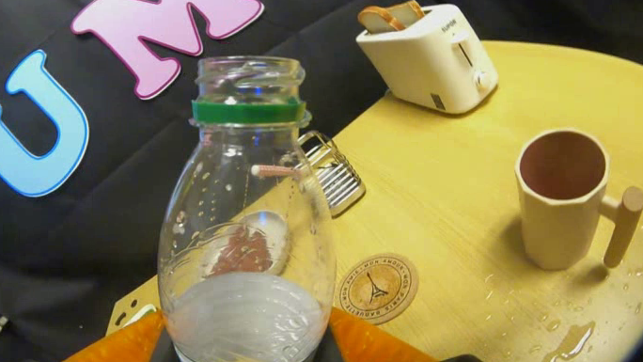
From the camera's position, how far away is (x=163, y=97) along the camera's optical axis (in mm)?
564

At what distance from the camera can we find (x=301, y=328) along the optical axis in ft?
0.299

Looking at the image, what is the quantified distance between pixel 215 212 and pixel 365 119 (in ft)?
2.147

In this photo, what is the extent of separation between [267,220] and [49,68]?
0.732 metres

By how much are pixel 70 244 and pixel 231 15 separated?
742 millimetres

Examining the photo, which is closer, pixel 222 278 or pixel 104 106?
pixel 222 278

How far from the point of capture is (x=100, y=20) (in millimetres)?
456

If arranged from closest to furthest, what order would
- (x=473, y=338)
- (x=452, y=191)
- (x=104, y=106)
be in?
(x=473, y=338) → (x=452, y=191) → (x=104, y=106)

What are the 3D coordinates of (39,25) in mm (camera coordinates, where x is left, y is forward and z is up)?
(616, 388, 431)

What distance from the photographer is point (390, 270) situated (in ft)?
1.097

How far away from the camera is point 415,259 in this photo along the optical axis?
0.335 m

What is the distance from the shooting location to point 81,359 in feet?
0.212

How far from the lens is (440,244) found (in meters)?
0.329

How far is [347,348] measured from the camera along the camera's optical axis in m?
0.100

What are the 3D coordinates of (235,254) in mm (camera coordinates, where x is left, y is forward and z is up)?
(23, 80, -23)

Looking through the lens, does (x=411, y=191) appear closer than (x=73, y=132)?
Yes

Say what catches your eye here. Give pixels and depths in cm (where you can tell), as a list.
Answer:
- round cork coaster (378, 288): 32.2 cm
- small puddle (568, 344)
- beige cup (561, 196)
- wooden table (450, 208): 36.2 cm
- clear glass bottle (245, 236)
- white toaster (430, 57): 39.7 cm

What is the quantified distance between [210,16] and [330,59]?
11.92 inches
